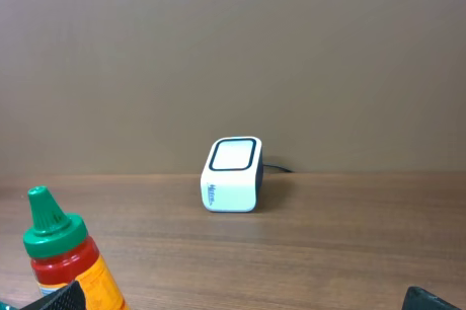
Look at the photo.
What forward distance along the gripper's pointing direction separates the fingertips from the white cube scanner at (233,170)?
404 mm
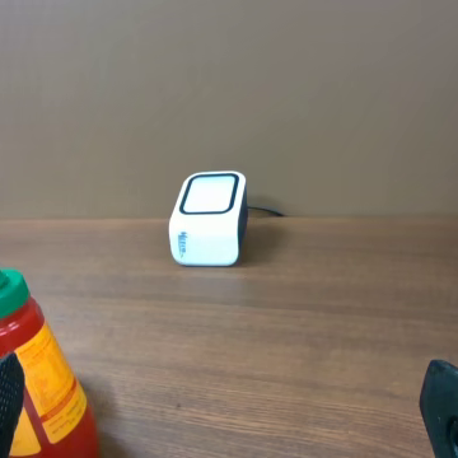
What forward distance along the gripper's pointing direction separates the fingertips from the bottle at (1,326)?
105 mm
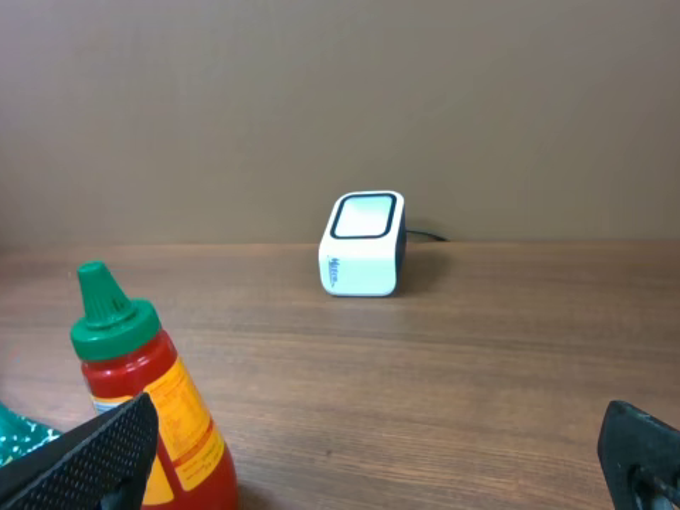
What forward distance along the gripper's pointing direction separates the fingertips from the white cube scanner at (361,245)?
395 mm
